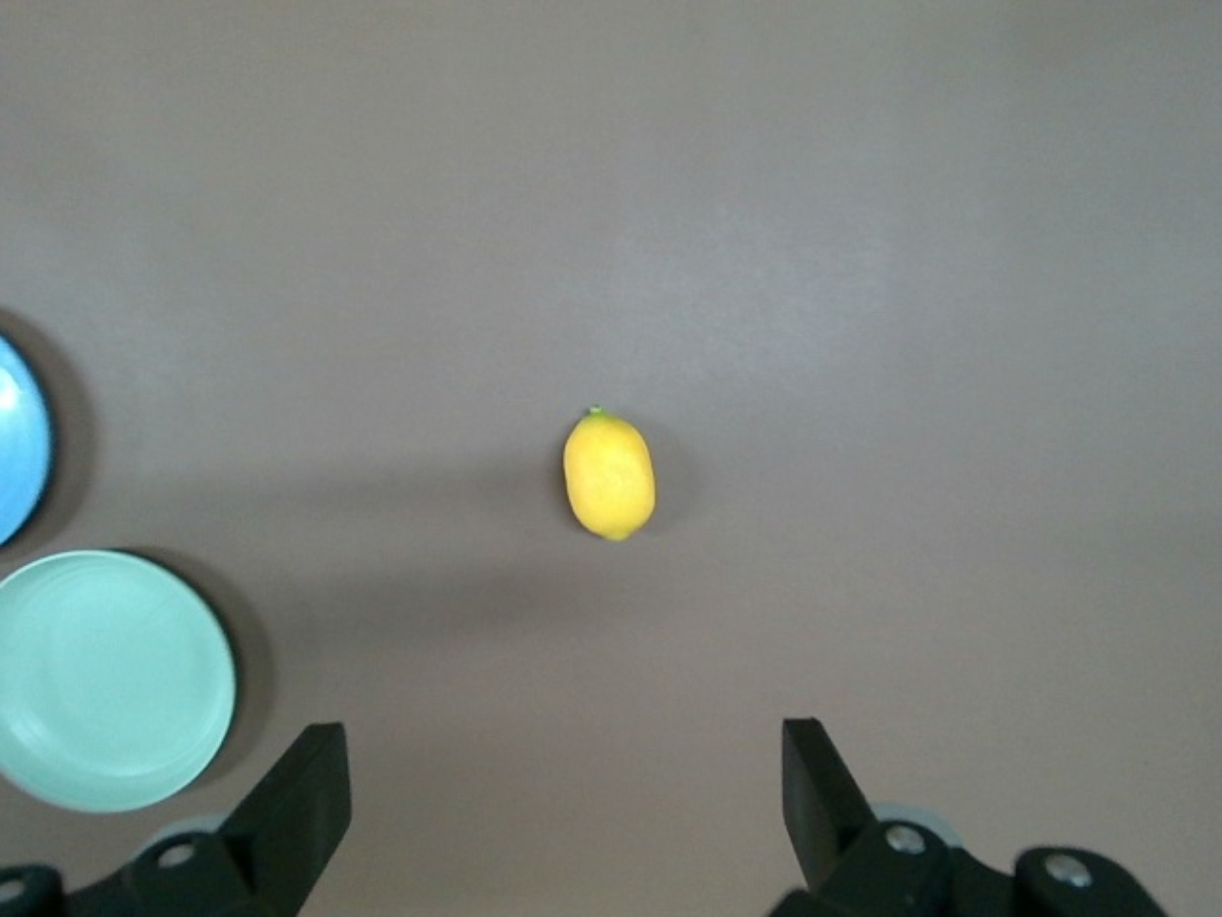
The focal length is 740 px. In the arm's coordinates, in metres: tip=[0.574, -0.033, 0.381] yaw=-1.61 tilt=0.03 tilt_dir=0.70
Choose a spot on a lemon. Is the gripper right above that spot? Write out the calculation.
Lemon: at (608, 469)
Going straight down, the gripper lands at: (605, 504)
Gap right in the image ~ 0.002 m
Gap up in the image ~ 0.024 m
Image right, in the arm's axes = (cos(yaw), sin(yaw)) = (cos(-1.61), sin(-1.61)) = (-0.039, -0.999)
Image up, in the arm's axes = (-sin(yaw), cos(yaw)) = (0.999, -0.039)
Move = gap right * image right + gap up * image up = 0.002 * (-0.039, -0.999) + 0.024 * (0.999, -0.039) = (0.024, -0.003) m
Goal = tip + move = (0.574, -0.033) + (0.024, -0.003) = (0.598, -0.036) m
Length of the move = sqrt(0.024**2 + (-0.003)**2) = 0.024 m
Lined up (within 0.02 m)? 0.024 >= 0.02, so no
